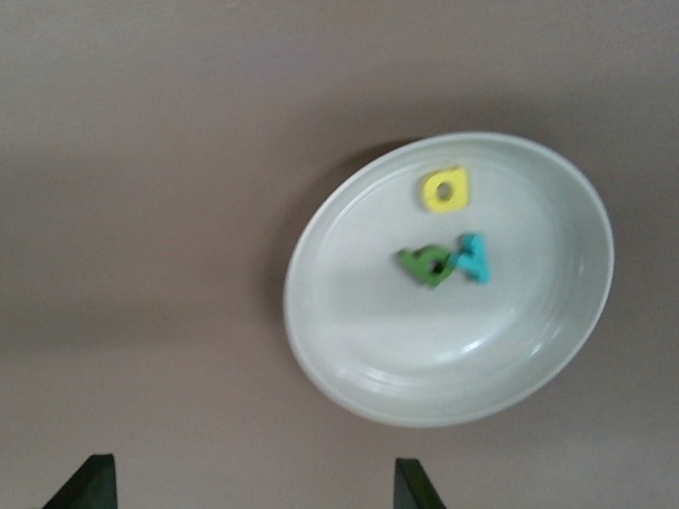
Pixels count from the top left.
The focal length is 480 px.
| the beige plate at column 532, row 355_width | 20 cm. |
